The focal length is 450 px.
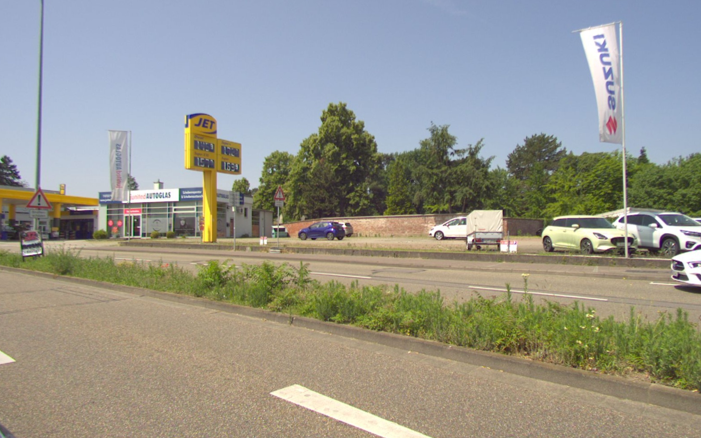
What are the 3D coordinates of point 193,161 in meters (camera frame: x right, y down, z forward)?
(-9.60, -3.39, 27.49)

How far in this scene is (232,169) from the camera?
98.3ft

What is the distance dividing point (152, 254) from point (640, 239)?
2422 centimetres

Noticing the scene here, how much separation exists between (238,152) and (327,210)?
2400 cm

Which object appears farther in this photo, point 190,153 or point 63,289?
point 190,153

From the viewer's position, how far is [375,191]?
71678 millimetres

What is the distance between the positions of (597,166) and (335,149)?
44861mm

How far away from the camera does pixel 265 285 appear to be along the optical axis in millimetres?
7861

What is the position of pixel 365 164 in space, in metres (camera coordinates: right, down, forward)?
(2.15, -7.37, 62.58)

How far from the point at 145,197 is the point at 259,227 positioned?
21.4m

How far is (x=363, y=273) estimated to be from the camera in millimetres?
14281

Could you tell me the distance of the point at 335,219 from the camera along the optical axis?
54.2 metres

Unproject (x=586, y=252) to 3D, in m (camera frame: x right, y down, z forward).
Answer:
(8.40, 1.18, 15.66)

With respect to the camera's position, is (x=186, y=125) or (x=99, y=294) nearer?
(x=99, y=294)

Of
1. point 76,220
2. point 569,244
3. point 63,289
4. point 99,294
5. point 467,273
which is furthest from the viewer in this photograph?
point 76,220

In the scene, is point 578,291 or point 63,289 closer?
point 578,291

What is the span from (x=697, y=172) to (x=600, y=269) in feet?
193

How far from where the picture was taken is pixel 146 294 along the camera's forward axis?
9716mm

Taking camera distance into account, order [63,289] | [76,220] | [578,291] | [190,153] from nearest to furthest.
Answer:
1. [578,291]
2. [63,289]
3. [190,153]
4. [76,220]

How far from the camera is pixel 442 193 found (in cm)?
4200

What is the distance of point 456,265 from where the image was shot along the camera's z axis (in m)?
15.4

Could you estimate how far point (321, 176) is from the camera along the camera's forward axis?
179ft

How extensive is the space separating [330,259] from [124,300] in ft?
34.2
